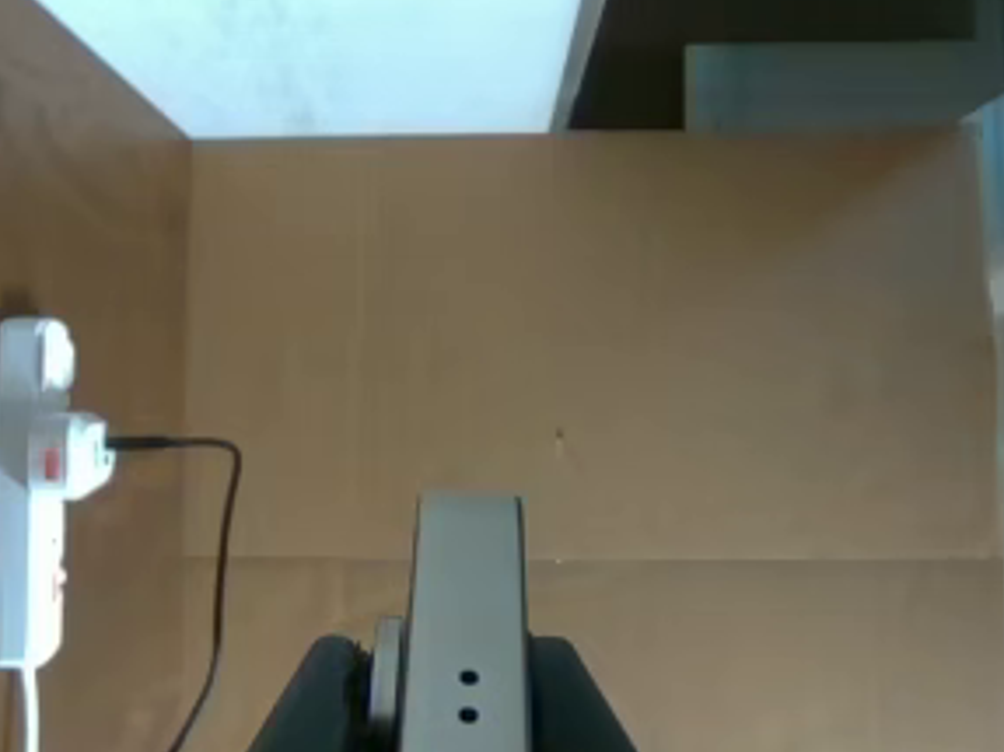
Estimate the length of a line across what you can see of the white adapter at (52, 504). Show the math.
Physical size ≈ 20.3 cm
Edge pixels: (50, 656), (55, 324)
Size in the image = √((55 − 50)² + (656 − 324)²) = 332 px
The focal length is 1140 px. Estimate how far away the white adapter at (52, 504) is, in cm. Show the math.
Distance = focal length × physical size ÷ size in the image = 1140 × 20.3 ÷ 332 = 69.7 cm
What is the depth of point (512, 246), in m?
1.106
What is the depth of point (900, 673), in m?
1.035
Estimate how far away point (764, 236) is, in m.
1.088
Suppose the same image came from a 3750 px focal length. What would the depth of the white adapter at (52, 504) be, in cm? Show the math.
Distance = focal length × physical size ÷ size in the image = 3750 × 20.3 ÷ 332 = 229.3 cm
